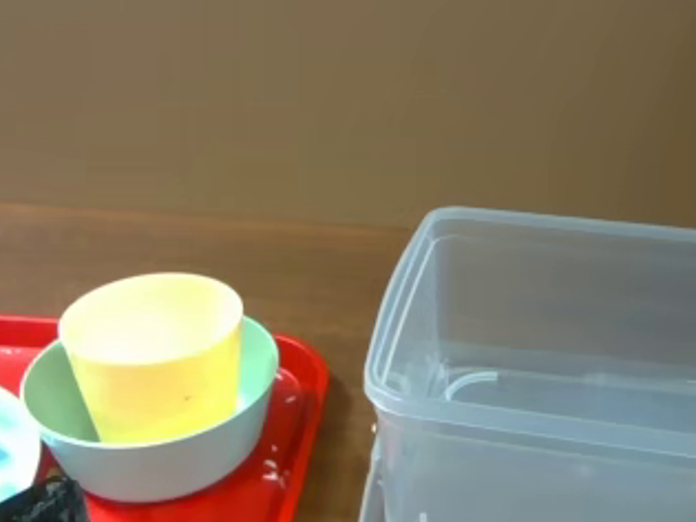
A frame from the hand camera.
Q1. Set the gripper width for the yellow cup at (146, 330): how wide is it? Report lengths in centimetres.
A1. Something like 6.8 centimetres.

